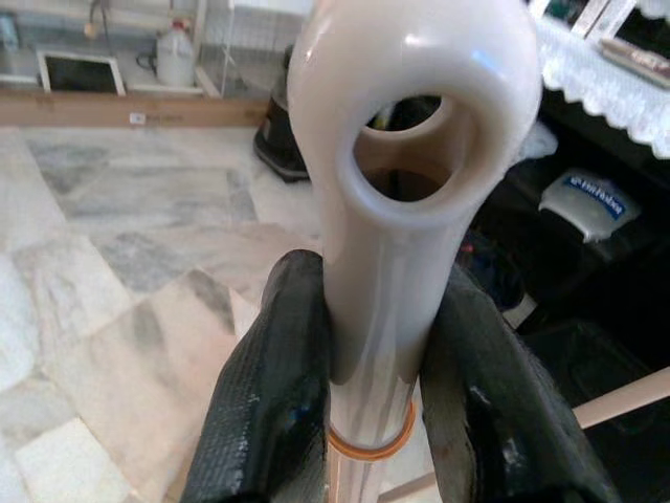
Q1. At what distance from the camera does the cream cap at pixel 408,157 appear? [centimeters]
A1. 6 cm

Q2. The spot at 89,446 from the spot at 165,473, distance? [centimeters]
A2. 14 cm

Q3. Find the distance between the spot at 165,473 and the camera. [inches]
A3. 30 in

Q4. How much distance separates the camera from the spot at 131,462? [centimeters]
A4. 77 cm

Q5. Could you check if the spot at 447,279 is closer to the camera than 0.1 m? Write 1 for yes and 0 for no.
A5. 1

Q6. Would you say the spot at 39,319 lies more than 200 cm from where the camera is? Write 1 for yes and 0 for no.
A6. 0

